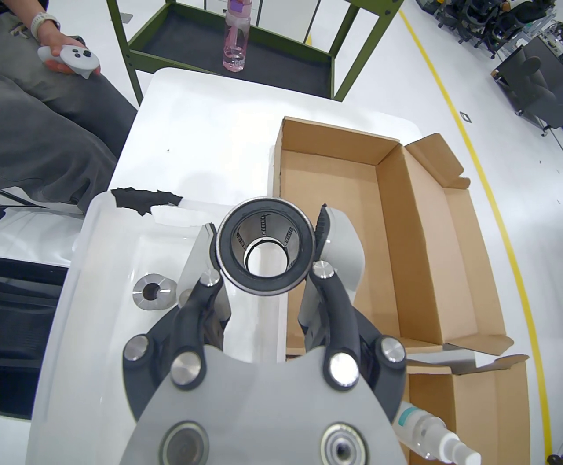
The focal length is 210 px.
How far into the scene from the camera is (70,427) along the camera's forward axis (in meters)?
0.20

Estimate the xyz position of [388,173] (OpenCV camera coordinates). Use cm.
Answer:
(20.8, -9.3, 37.7)

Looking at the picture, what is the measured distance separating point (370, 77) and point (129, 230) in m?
2.08

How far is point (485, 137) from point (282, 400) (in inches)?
107.41

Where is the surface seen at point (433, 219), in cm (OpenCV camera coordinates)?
(27.0, -0.8, 34.4)

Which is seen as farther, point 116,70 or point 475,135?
point 475,135

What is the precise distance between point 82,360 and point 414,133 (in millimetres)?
715

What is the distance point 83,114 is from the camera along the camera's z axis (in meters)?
0.43

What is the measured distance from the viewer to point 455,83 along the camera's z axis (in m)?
2.02

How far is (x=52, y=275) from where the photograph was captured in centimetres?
46.5

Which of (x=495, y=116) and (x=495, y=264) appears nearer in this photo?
(x=495, y=264)

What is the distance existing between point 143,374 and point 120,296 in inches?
9.94

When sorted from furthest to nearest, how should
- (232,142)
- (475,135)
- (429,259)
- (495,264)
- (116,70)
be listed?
(475,135)
(495,264)
(116,70)
(232,142)
(429,259)

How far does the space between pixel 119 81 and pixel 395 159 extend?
1.48 m

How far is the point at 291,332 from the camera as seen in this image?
0.28m

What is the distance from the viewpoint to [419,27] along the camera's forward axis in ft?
7.80

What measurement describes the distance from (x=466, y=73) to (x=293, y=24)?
2.28 m

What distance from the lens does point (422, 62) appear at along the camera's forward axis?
78.45 inches

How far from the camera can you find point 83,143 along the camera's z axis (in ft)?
1.32

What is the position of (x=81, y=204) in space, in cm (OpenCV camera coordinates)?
(-44.8, -4.6, 47.1)

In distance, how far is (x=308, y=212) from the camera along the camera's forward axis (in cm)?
34.7

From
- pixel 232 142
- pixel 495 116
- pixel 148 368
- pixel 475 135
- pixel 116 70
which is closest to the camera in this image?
pixel 148 368
